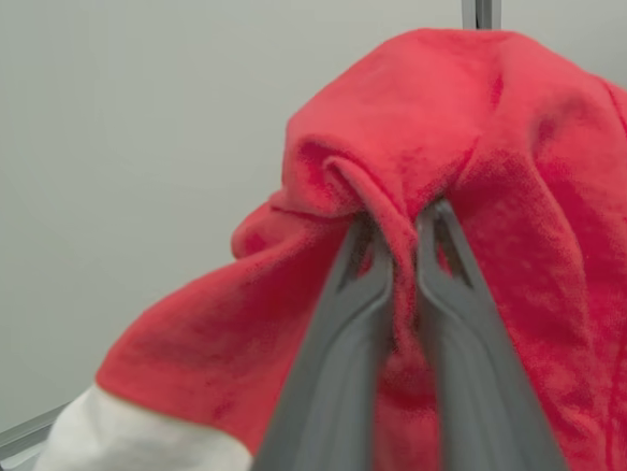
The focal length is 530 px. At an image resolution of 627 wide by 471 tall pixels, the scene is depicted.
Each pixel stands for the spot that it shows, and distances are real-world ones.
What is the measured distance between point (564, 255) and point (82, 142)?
62.1cm

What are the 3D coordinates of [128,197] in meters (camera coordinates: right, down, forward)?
(-0.215, -0.048, 0.674)

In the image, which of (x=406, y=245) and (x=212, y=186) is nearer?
(x=406, y=245)

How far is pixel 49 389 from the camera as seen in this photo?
0.759 m

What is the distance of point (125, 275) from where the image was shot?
722 millimetres

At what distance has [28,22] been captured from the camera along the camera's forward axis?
1.814ft

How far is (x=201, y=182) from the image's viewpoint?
69.9 centimetres

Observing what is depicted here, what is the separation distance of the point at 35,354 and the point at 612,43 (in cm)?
101.0

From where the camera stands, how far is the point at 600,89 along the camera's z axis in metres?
0.103

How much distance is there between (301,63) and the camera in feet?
2.197

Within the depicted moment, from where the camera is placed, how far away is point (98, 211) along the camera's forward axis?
2.195 feet

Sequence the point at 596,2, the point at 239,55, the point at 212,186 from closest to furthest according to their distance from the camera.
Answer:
1. the point at 239,55
2. the point at 212,186
3. the point at 596,2

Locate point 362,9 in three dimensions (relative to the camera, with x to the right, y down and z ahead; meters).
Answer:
(0.062, -0.296, 0.662)

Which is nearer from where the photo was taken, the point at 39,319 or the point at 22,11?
the point at 22,11

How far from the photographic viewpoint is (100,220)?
676 millimetres

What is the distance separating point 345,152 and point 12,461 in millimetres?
846

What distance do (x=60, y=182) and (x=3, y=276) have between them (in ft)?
0.419

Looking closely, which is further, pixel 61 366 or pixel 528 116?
pixel 61 366

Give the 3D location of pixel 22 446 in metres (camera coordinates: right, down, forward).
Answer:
(-0.371, 0.271, 0.786)

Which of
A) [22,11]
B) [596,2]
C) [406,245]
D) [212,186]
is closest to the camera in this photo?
[406,245]

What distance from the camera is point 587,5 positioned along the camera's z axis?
0.788 meters

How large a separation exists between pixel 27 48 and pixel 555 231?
1.982ft

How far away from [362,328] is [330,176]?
32mm
